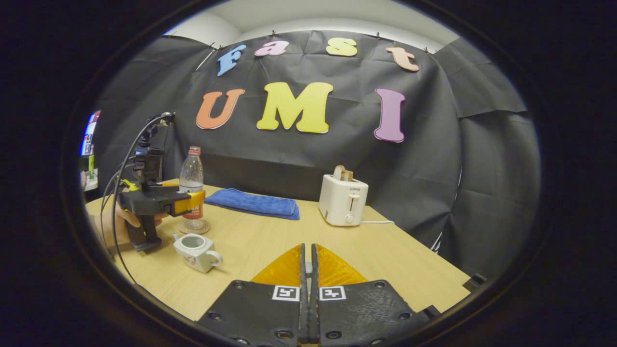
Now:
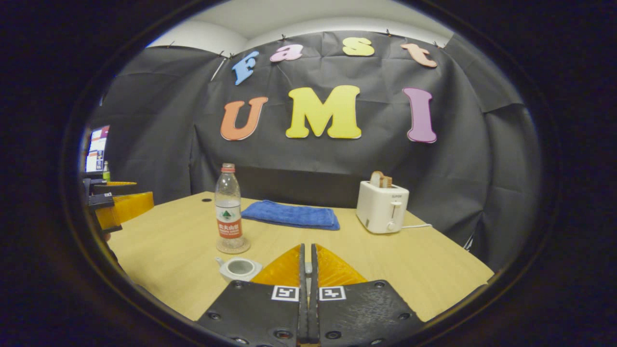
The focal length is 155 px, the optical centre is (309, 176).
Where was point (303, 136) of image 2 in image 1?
[273, 128]
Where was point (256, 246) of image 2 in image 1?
[216, 229]
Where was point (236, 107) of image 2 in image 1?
[214, 97]
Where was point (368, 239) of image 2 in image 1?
[327, 231]
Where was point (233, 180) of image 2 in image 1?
[197, 162]
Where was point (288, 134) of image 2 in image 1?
[259, 125]
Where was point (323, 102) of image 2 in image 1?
[295, 97]
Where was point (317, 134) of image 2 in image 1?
[286, 127]
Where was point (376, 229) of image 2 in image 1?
[334, 221]
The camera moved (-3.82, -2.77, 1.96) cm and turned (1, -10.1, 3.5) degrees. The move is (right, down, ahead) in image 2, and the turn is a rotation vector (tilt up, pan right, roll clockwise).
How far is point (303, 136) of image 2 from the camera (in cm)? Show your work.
In image 1: (273, 128)
Lens distortion: too large to triangulate
Estimated depth ~ 71.4 cm
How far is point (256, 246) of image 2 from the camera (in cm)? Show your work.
In image 1: (216, 229)
Lens distortion: too large to triangulate
Estimated depth ~ 35.6 cm
